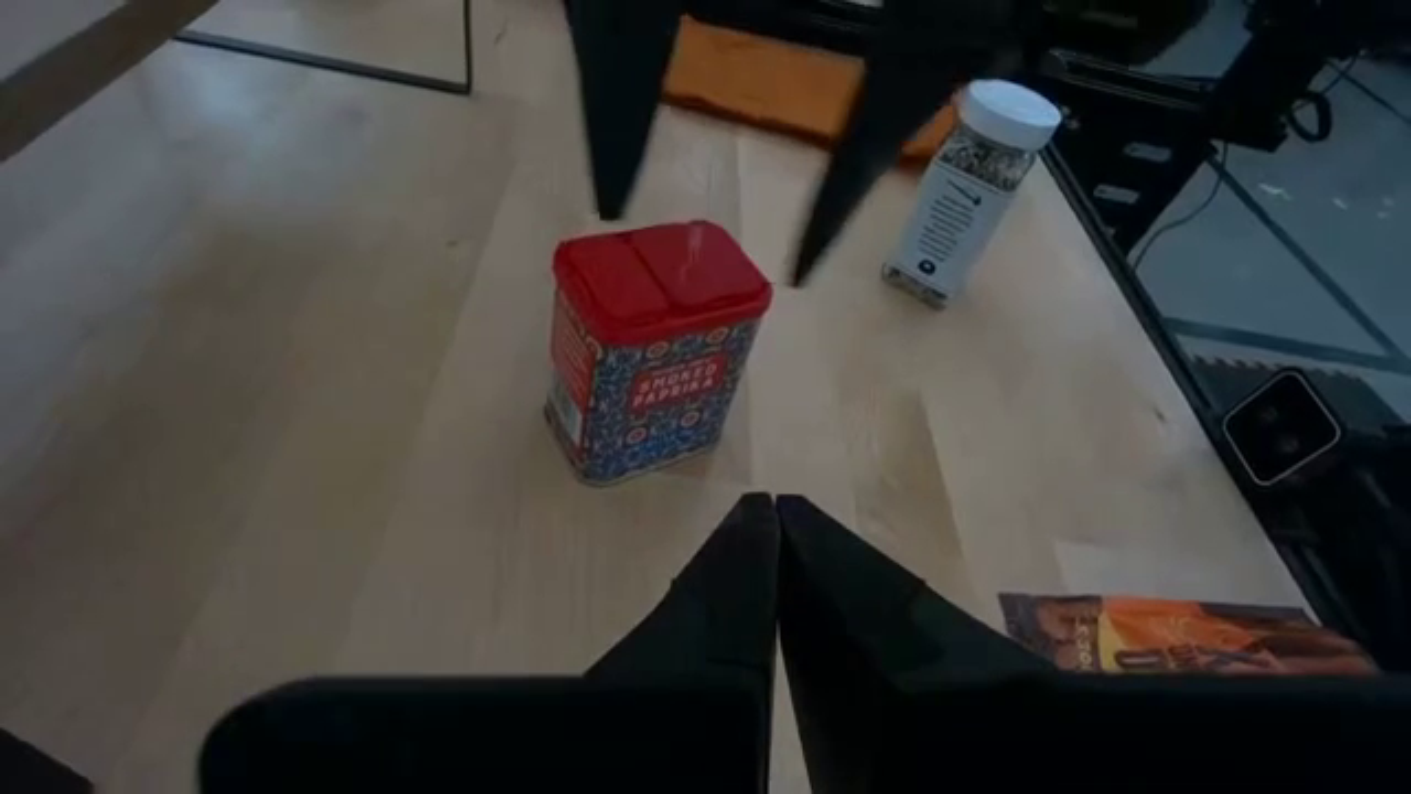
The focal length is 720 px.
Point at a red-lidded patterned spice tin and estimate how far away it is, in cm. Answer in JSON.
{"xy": [655, 349], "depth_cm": 22.5}
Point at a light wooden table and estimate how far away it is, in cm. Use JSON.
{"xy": [267, 398], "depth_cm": 26.6}
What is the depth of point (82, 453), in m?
0.237
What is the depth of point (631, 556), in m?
0.253
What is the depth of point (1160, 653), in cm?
26.0
